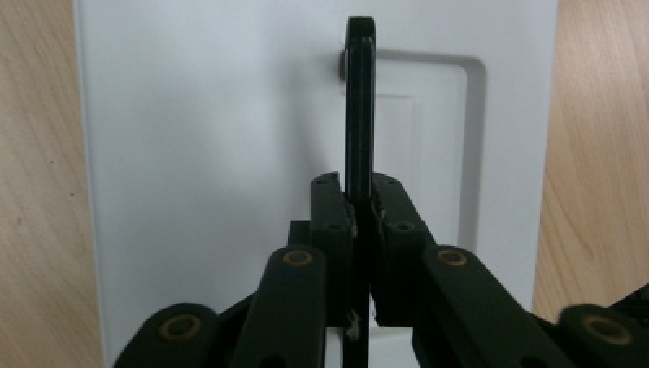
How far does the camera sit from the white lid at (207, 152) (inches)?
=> 5.6
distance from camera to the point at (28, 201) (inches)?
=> 5.1
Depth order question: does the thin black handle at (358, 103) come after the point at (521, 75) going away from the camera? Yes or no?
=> No
